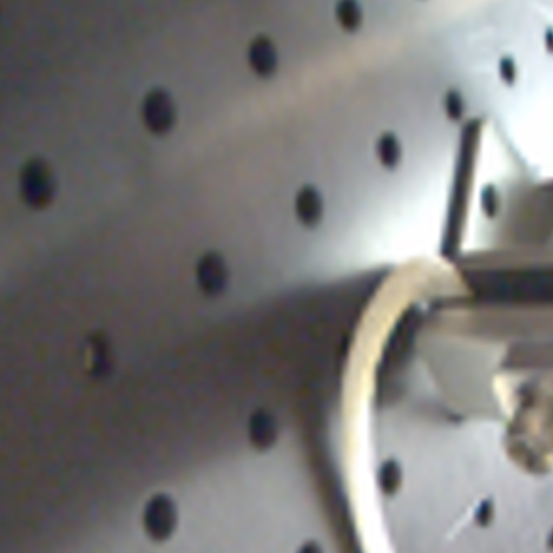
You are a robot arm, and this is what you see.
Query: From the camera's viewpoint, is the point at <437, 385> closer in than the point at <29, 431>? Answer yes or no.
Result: no
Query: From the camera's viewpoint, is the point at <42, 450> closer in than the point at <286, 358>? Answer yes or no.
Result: yes
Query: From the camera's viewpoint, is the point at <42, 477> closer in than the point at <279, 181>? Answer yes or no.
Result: yes
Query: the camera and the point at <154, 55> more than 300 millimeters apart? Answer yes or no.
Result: no
